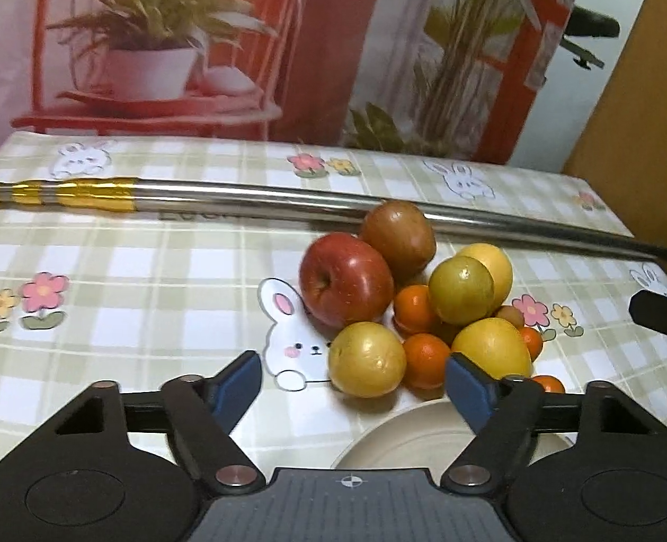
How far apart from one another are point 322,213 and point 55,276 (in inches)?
9.11

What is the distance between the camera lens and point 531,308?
335 mm

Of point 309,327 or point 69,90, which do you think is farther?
point 69,90

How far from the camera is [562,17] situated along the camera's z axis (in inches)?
21.68

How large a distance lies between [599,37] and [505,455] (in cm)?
114.0

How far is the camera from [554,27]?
567mm

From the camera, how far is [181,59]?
499mm

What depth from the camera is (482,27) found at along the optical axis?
0.56m

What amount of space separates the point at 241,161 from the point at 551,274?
356mm

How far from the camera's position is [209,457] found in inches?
2.62

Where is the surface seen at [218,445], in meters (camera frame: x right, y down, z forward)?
(-0.023, 0.034, 0.071)

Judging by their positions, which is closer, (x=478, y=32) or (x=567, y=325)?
(x=567, y=325)

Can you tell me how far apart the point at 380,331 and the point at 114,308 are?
0.602 ft

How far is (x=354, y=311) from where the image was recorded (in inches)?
9.76

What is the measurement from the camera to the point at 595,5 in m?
0.80

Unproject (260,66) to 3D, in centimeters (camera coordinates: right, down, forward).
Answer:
(-11.5, -31.3, 54.6)

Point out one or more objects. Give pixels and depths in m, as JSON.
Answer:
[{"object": "bench", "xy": [121, 305], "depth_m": 0.252}, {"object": "long metal rod", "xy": [265, 206], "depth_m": 0.333}, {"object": "pale plate", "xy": [407, 443], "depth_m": 0.218}]
